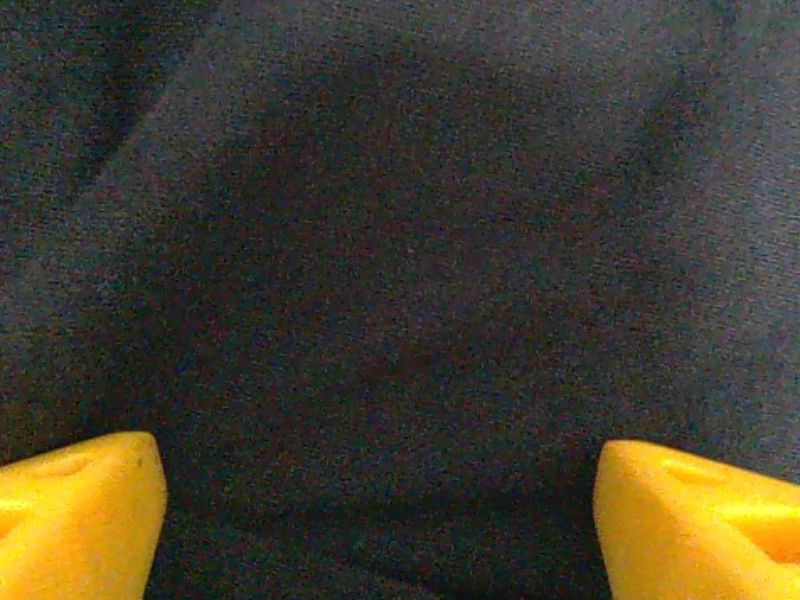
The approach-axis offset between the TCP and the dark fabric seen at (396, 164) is 0.02 m.
